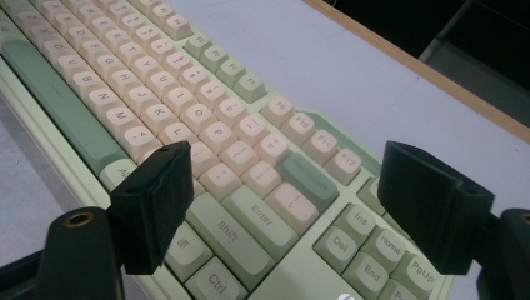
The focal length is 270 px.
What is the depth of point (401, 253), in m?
0.14
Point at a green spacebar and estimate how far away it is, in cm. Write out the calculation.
Location: (96, 146)
Edge pixels: (48, 114), (74, 93)
Size in pixels = √((74 − 48)² + (114 − 93)²) = 33 px
Real size ≈ 1.8 cm
Depth = focal length × real size / size in pixels = 270 × 1.8 / 33 = 14.7 cm
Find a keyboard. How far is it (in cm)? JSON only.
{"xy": [121, 84], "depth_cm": 17.1}
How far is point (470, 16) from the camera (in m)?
1.24
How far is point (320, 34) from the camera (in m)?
0.35
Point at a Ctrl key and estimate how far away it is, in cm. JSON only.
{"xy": [213, 284], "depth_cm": 11.5}
